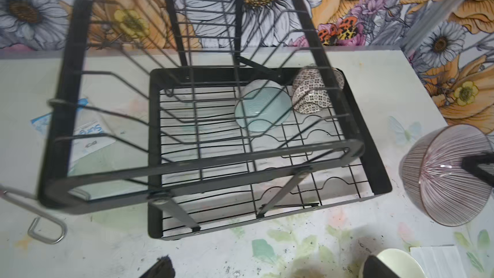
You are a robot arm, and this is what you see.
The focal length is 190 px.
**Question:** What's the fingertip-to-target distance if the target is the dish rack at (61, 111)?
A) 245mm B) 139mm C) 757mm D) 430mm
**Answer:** B

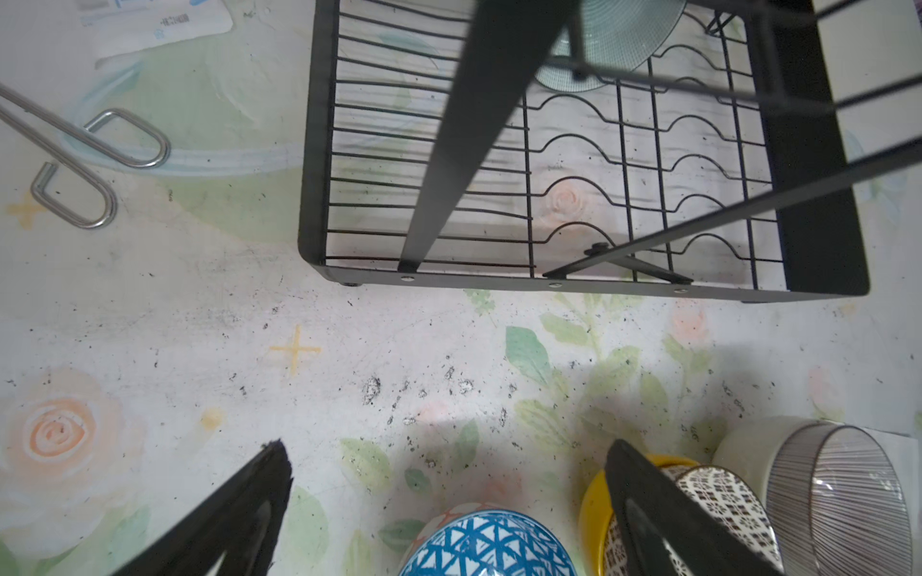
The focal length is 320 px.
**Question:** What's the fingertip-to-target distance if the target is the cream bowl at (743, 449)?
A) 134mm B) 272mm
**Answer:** B

